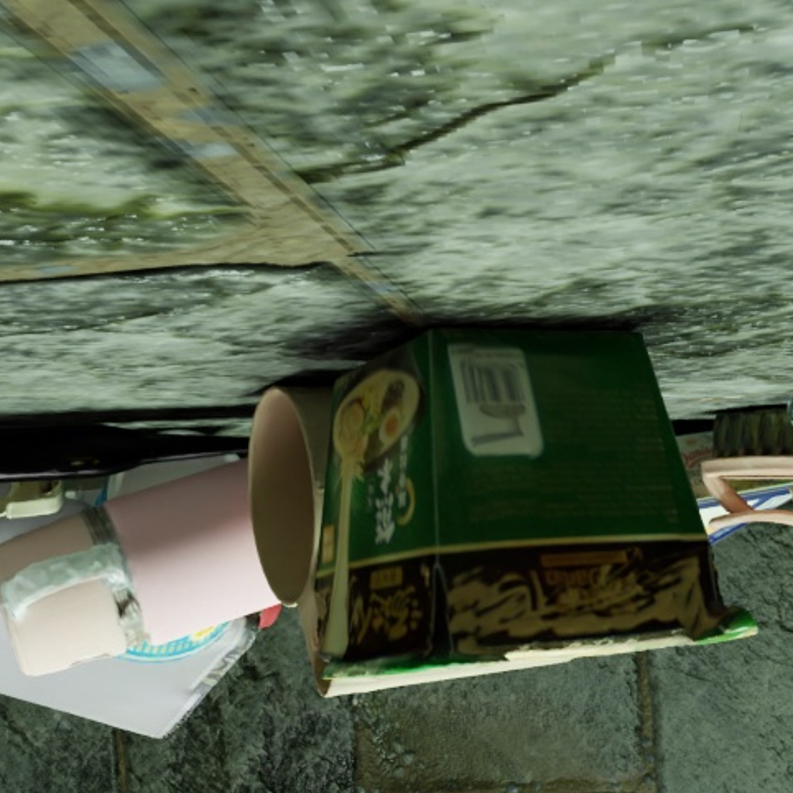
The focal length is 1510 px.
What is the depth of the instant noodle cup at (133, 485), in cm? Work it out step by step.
Edges: (168, 459), (166, 662)
True size: about 10.0 cm
Size in the image = sqrt((168 - 166)^2 + (662 - 459)^2) = 203 px
Depth = focal length * true size / size in the image = 1510 * 10.0 / 203 = 74.4 cm
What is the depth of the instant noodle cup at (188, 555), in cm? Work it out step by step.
Edges: (165, 483), (206, 628)
True size: about 10.4 cm
Size in the image = sqrt((206 - 165)^2 + (628 - 483)^2) = 151 px
Depth = focal length * true size / size in the image = 1510 * 10.4 / 151 = 104.0 cm
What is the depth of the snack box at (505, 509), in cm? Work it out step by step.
Edges: (314, 620), (755, 623)
True size: about 14.3 cm
Size in the image = sqrt((755 - 314)^2 + (623 - 620)^2) = 441 px
Depth = focal length * true size / size in the image = 1510 * 14.3 / 441 = 49.0 cm
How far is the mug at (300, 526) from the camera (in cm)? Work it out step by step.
Edges: (269, 388), (514, 671)
True size: about 14.4 cm
Size in the image = sqrt((514 - 269)^2 + (671 - 388)^2) = 374 px
Depth = focal length * true size / size in the image = 1510 * 14.4 / 374 = 58.1 cm
